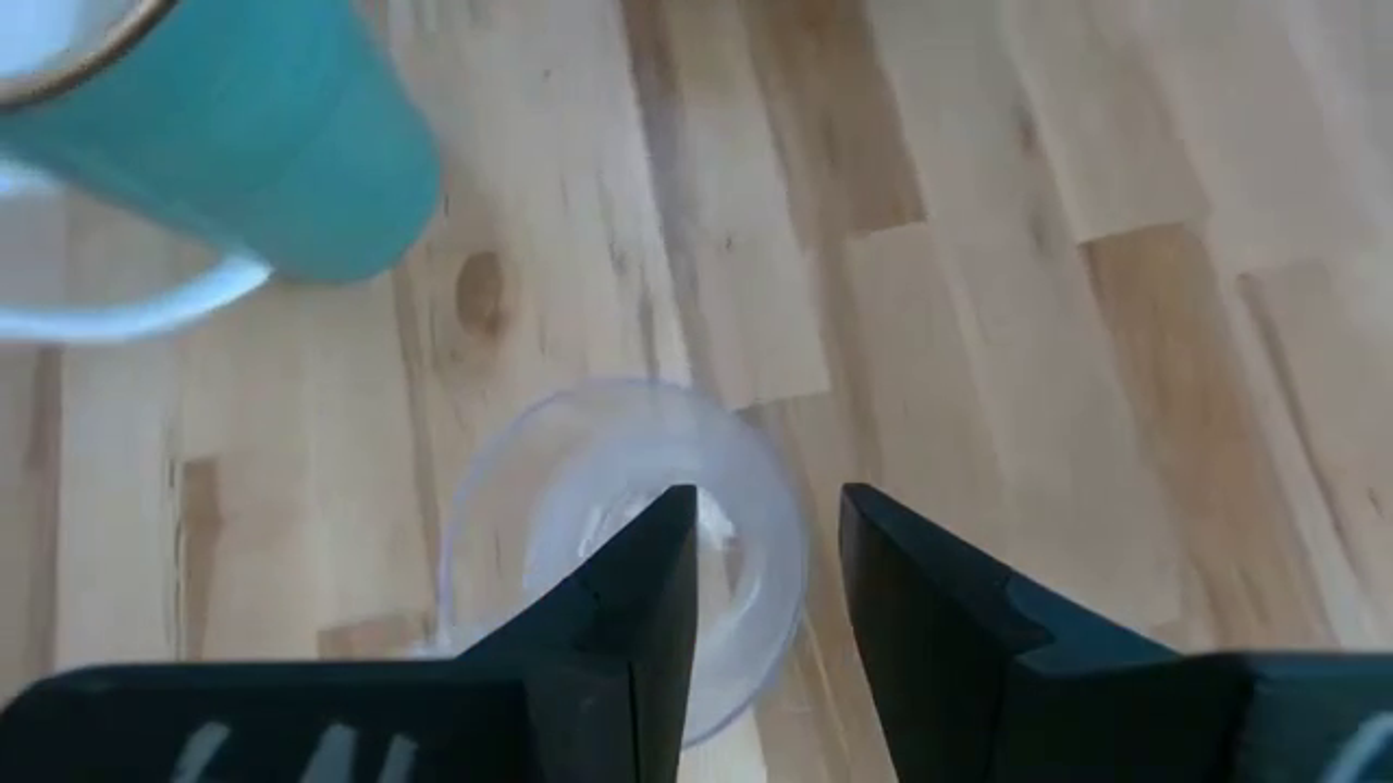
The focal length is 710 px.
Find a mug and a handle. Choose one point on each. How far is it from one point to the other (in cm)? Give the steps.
Mug: pixel (229, 118), depth ≈ 16.3 cm
Handle: pixel (138, 318), depth ≈ 19.4 cm
Offset in the image plane ≈ 6.4 cm
Depth offset = 19.4 - 16.3 = 3.1 cm
Total distance = √(offset in the image plane² + depth offset²) = √(6.4² + 3.1²) = 7.1 cm
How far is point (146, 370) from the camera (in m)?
0.250
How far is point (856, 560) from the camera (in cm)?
9.6
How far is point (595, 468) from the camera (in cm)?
22.9
